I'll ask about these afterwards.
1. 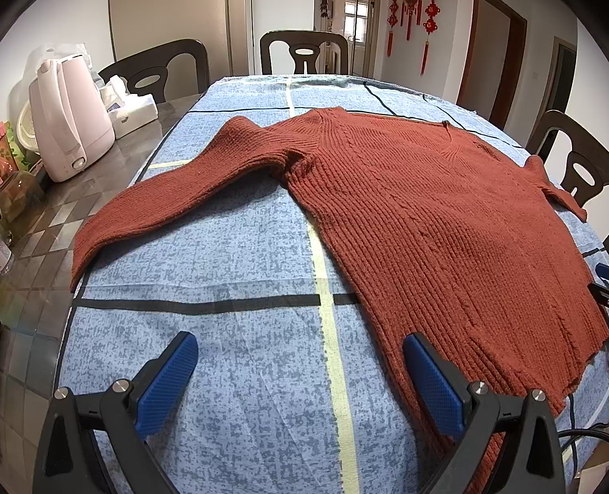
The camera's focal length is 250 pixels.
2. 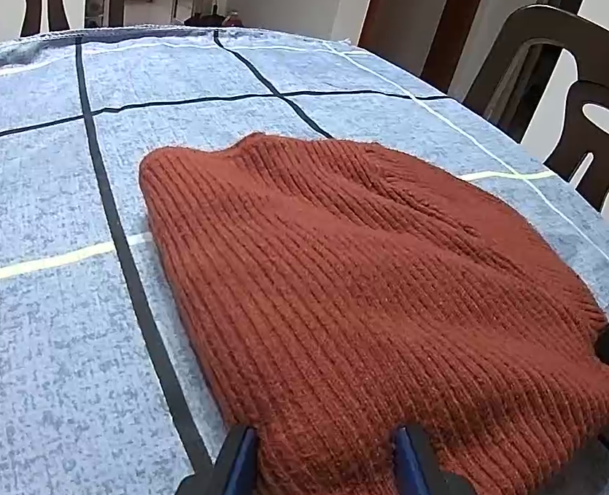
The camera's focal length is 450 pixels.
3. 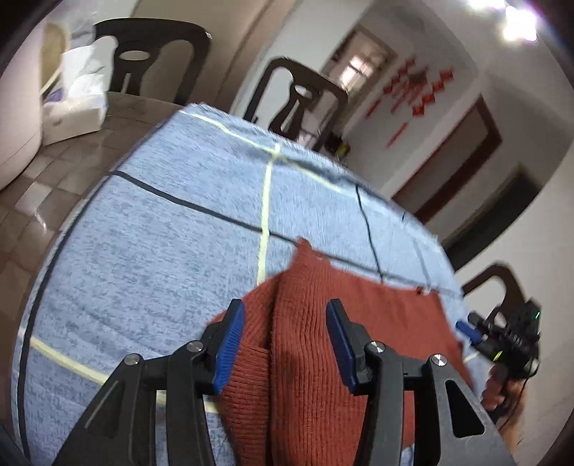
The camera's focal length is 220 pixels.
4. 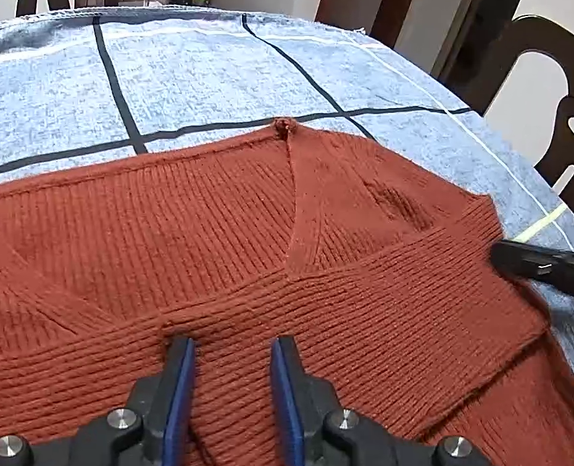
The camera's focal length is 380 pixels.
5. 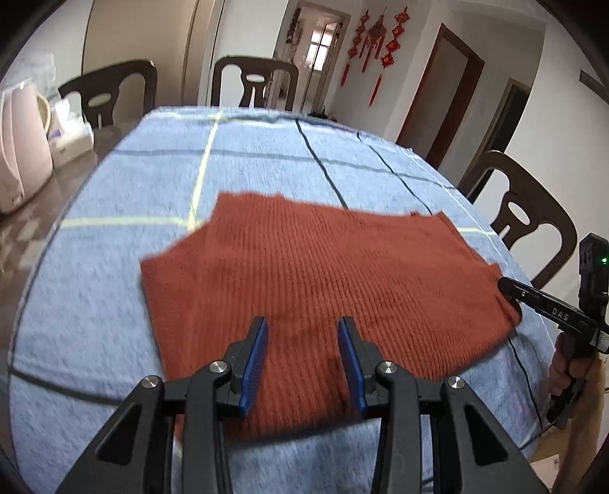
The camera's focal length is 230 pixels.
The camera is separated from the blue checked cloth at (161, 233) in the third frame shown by 15 centimetres.
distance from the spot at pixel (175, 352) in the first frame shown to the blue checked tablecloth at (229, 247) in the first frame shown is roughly 7 centimetres
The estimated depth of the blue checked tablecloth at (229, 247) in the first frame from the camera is 14 centimetres.
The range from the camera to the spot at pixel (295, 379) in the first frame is 9 centimetres.
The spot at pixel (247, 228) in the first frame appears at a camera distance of 15 centimetres.
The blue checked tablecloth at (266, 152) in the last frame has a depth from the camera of 32 centimetres.
